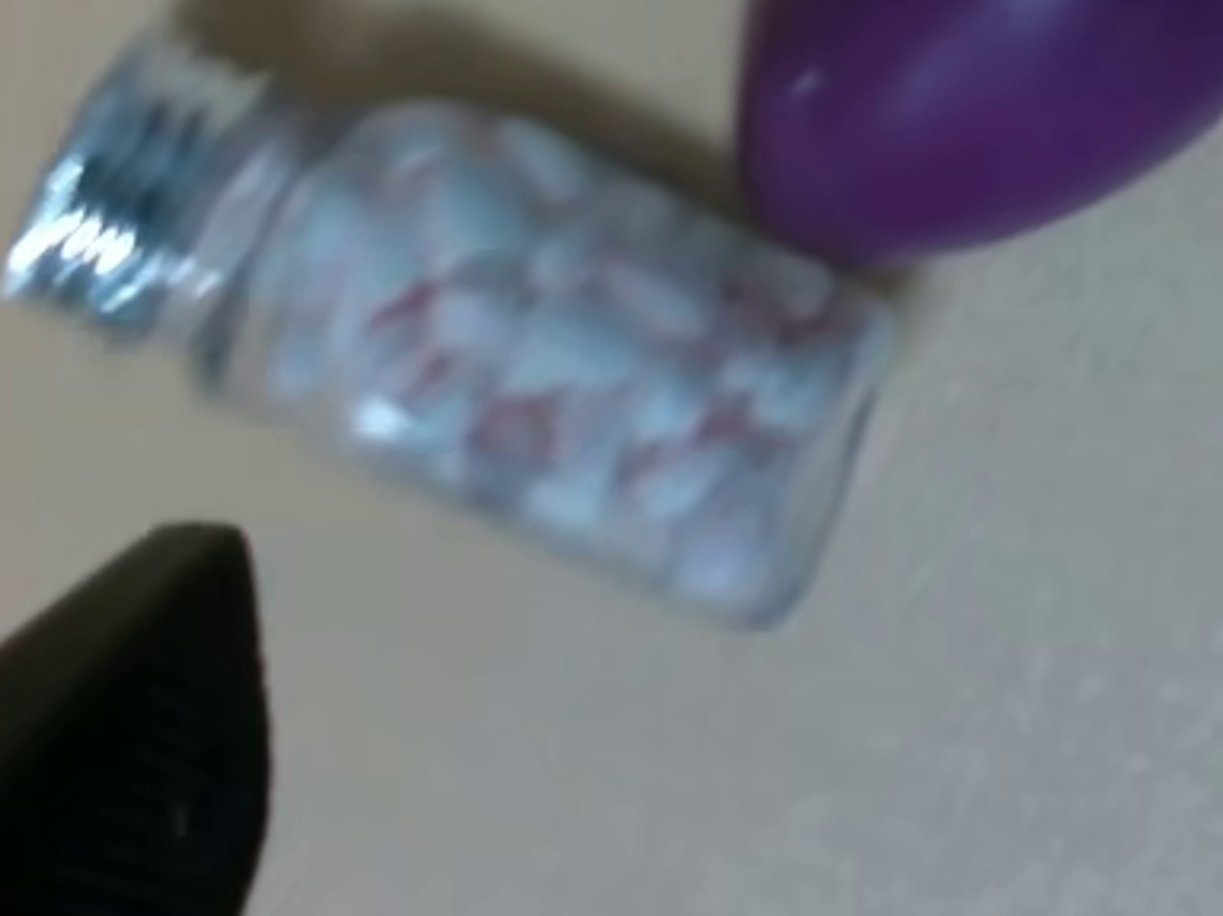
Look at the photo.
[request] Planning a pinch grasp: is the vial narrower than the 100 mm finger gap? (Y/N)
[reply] Y
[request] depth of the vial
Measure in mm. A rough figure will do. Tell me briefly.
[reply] Roughly 191 mm from the viewpoint.
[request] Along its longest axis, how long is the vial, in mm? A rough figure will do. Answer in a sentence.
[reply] That's around 88 mm.
